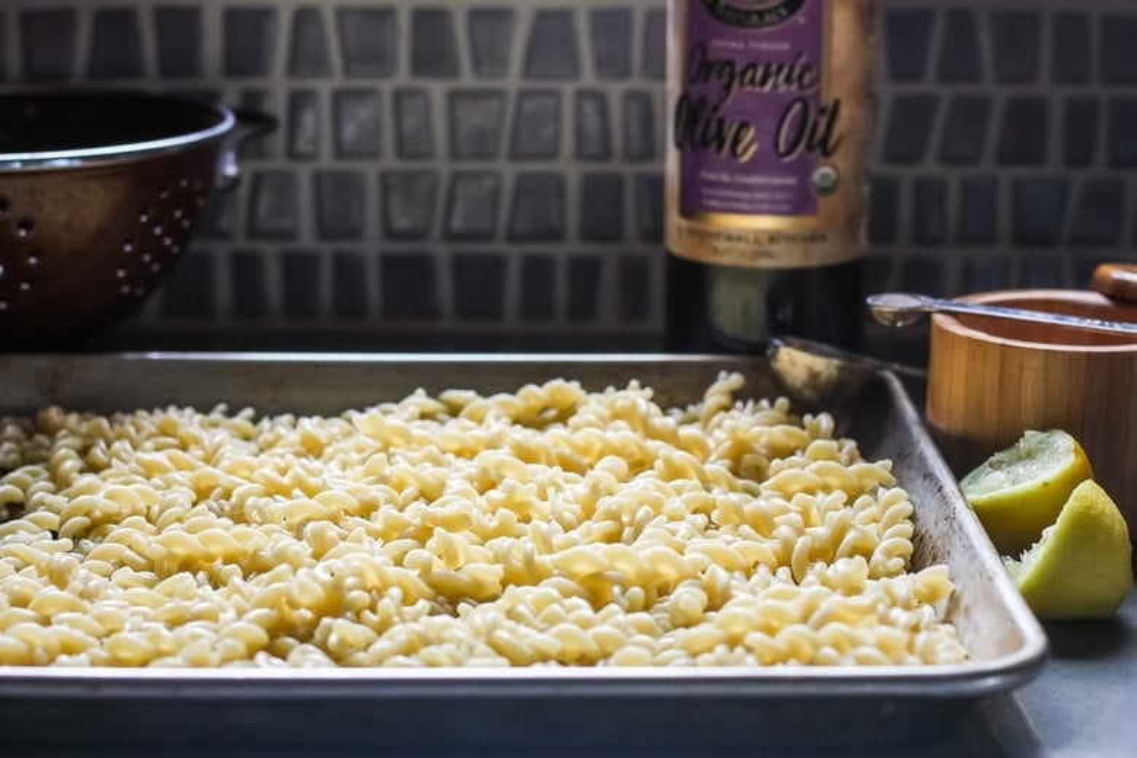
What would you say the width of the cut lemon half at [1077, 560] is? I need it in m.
0.049

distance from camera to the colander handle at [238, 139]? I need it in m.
1.183

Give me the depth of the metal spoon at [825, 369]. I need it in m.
1.068

